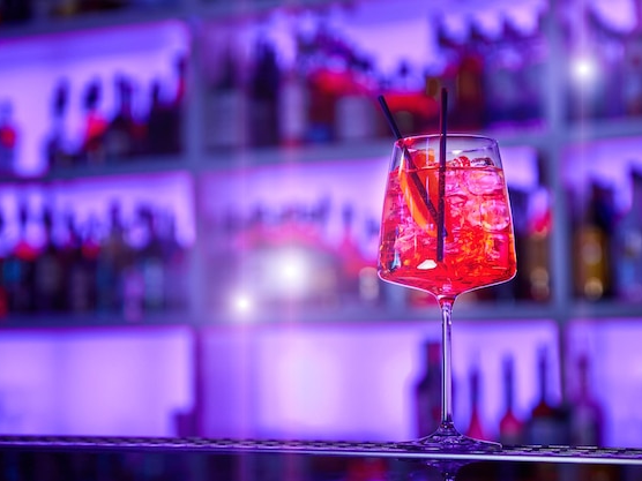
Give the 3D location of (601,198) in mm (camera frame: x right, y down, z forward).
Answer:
(633, -94, 2196)

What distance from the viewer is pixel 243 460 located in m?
0.72

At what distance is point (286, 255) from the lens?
2.40m

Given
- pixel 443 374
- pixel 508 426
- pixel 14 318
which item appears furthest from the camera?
pixel 14 318

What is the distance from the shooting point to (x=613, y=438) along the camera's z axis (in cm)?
214

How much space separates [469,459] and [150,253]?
1.98 meters

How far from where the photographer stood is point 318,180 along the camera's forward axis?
8.09ft

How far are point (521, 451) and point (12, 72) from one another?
2562 millimetres

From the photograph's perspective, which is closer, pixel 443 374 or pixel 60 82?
pixel 443 374

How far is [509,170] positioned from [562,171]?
248mm

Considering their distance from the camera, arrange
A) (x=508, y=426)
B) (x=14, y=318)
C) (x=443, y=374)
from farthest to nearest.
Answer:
1. (x=14, y=318)
2. (x=508, y=426)
3. (x=443, y=374)

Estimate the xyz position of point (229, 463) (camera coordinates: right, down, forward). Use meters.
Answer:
(-0.07, 0.16, 0.71)

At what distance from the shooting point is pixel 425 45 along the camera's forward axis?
2455mm

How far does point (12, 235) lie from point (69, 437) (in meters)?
2.13

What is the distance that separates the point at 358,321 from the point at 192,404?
505 millimetres

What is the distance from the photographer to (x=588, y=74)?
2129 millimetres

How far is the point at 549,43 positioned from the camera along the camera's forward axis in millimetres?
2087

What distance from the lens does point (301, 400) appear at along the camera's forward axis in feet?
8.32

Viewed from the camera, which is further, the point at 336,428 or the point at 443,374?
the point at 336,428

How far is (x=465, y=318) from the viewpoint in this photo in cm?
212

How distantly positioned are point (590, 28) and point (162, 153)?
3.60ft

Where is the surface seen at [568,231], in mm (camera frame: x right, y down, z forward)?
(528, -20, 2073)

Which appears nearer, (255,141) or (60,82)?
(255,141)
